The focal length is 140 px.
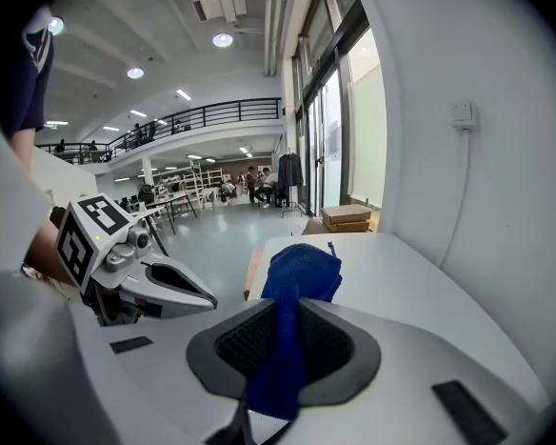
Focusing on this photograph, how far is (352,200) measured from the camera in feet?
5.00

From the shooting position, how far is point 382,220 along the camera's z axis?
621 mm

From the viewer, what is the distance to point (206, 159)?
4.70m

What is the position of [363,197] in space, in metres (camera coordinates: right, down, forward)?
(0.862, -0.258, 1.311)

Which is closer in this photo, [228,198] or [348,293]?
[348,293]

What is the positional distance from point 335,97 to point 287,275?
228.1cm

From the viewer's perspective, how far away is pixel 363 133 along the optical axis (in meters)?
1.17

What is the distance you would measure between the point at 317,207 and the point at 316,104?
1927mm

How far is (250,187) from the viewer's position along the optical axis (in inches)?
178.89

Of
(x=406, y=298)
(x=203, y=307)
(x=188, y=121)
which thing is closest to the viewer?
(x=203, y=307)

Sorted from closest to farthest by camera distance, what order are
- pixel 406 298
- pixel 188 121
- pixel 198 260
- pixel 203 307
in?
pixel 203 307 < pixel 406 298 < pixel 198 260 < pixel 188 121

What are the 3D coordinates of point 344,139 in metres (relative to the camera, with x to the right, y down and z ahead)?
(0.718, -0.925, 1.374)

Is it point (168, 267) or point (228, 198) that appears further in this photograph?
point (228, 198)

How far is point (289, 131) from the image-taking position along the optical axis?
11.729 feet

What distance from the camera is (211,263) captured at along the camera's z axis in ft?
6.00

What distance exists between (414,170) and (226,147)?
207.18 inches

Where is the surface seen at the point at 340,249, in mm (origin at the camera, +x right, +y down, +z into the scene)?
(234, 100, 505)

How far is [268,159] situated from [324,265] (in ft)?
17.35

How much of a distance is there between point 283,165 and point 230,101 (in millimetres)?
3155

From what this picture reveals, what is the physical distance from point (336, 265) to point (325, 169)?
2.35 m

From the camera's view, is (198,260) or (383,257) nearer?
(383,257)

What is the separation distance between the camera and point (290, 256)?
12.4 cm

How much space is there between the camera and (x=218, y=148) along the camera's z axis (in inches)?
177.03
